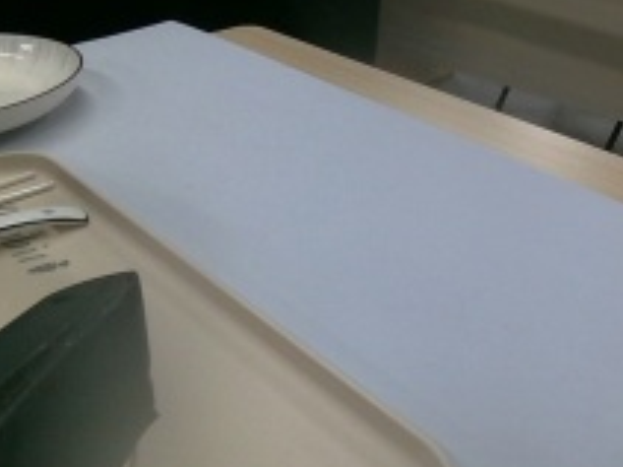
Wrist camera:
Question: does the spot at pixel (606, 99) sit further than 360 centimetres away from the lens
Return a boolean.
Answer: false

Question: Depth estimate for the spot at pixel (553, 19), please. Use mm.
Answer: The spot at pixel (553, 19) sits about 1494 millimetres away.

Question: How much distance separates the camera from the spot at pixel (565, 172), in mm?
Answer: The spot at pixel (565, 172) sits about 472 millimetres away.

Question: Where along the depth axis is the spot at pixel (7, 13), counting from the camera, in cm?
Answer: Depth: 94.6 centimetres.

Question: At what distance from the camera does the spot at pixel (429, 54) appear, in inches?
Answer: I'd estimate 71.2 inches.

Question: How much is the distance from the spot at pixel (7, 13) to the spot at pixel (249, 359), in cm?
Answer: About 83.8 centimetres, straight-line.

